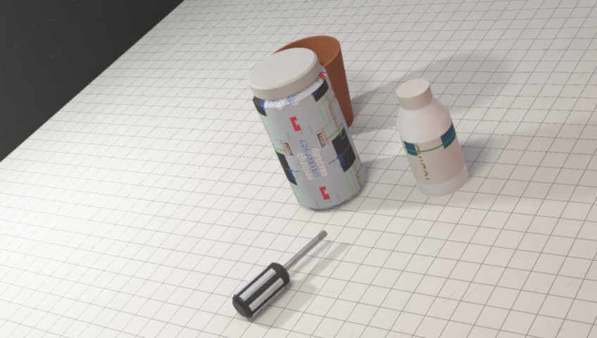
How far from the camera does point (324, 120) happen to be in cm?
85.4

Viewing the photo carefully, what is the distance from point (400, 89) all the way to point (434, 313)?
0.673ft

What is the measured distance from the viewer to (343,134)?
87.6 cm

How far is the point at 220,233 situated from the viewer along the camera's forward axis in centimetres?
93.7

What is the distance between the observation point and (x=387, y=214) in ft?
2.845

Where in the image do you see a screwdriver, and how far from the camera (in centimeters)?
[268,282], 81.4 centimeters

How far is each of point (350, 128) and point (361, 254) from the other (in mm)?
214

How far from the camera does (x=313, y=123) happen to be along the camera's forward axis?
2.785ft

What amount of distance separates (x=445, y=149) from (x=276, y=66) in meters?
0.172

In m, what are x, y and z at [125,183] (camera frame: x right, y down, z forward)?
(-0.201, 0.017, 1.087)

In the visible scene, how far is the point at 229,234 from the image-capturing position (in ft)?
3.053

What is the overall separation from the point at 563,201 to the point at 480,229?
7.4 cm

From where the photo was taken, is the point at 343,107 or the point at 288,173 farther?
the point at 343,107

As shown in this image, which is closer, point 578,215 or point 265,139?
point 578,215

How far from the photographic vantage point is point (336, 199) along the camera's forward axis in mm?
894

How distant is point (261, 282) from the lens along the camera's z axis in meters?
0.812

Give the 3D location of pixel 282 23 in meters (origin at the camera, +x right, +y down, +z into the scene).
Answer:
(-0.022, -0.202, 1.295)

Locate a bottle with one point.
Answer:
[429, 140]

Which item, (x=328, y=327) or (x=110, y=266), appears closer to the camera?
(x=328, y=327)
